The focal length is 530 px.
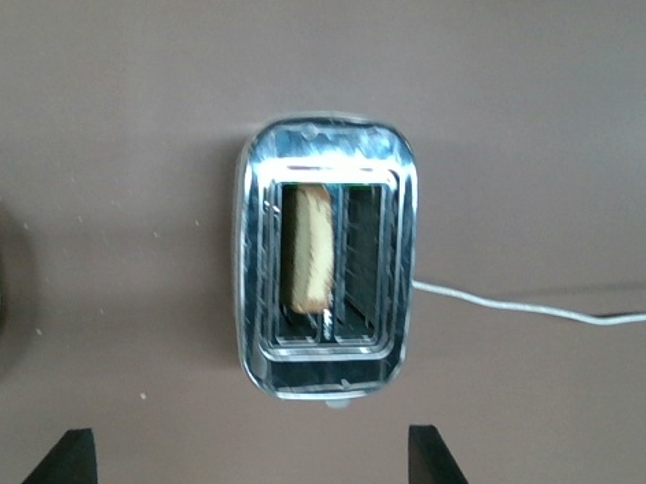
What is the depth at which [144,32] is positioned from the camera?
56.7 cm

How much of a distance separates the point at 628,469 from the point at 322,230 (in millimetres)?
651

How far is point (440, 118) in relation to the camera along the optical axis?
2.118 ft

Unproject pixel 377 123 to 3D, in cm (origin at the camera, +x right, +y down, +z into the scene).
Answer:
(4.5, -10.0, 45.2)

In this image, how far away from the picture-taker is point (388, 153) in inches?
17.80

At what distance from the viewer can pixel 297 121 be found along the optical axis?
0.438 meters

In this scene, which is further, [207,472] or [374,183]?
[207,472]

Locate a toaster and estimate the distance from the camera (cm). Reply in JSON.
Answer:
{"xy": [325, 263], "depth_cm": 41.1}

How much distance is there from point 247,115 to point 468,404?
46.5 cm

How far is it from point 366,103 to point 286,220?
235 mm

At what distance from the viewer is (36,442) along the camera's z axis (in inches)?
23.80

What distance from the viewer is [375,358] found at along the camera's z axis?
47.6 centimetres

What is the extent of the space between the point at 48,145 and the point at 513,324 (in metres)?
0.606

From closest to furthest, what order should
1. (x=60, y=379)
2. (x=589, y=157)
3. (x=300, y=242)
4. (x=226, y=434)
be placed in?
(x=300, y=242)
(x=60, y=379)
(x=226, y=434)
(x=589, y=157)

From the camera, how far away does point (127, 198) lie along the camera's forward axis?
23.12 inches

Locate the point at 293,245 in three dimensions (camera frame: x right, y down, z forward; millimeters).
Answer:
(-25, 3, 449)

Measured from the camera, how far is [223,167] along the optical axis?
60.3 cm

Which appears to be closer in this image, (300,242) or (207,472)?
(300,242)
